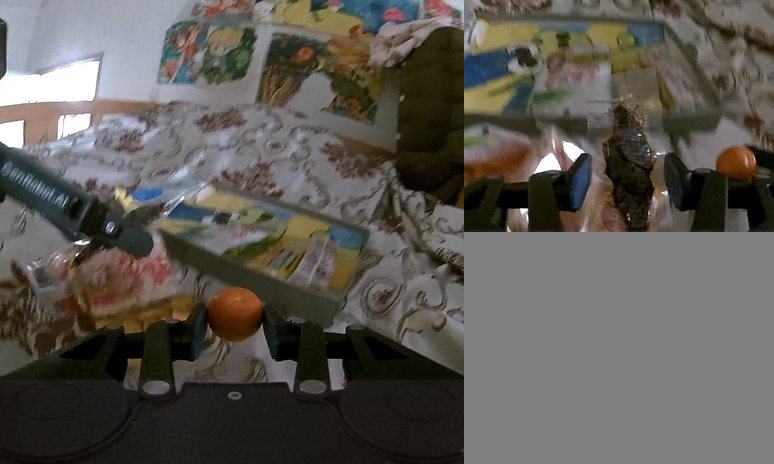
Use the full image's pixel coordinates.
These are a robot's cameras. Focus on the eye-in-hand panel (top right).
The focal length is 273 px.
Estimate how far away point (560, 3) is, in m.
0.52
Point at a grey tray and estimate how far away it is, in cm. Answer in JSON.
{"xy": [478, 120], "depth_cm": 23.1}
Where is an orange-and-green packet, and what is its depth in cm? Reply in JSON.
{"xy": [489, 148], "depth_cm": 21.4}
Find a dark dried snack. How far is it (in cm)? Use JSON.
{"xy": [629, 162], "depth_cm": 14.6}
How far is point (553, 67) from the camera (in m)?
0.35
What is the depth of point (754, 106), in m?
0.36
